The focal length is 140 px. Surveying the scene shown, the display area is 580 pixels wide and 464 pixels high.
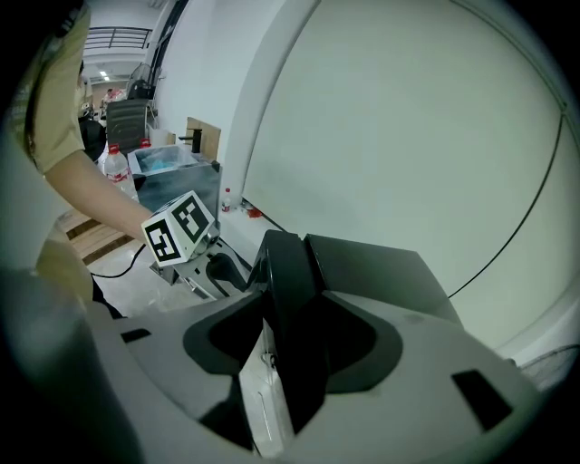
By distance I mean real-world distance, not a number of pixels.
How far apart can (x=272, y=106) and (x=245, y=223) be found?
34.55 inches

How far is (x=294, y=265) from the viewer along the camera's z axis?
0.119m

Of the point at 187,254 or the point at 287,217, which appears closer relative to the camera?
the point at 187,254

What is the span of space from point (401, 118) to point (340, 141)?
0.324m

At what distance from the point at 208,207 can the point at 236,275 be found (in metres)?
0.892

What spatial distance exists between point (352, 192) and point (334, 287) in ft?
2.220

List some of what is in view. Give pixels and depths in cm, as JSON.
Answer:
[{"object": "fridge door", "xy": [286, 262], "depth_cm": 12.0}]

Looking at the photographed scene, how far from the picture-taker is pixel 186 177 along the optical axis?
2.073ft

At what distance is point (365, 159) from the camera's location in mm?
592

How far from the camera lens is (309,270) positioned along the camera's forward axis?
0.393 ft

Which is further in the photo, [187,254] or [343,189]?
[343,189]

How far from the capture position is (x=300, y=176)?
31.41 inches

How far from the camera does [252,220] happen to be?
114.6cm

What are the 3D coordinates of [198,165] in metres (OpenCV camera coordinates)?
(-0.548, -0.352, 0.669)

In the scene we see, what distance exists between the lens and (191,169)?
0.632 m

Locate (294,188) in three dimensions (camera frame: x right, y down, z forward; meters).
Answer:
(0.012, -0.234, 0.851)

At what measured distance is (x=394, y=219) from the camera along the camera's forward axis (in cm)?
62.5

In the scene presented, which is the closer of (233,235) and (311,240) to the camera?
(311,240)
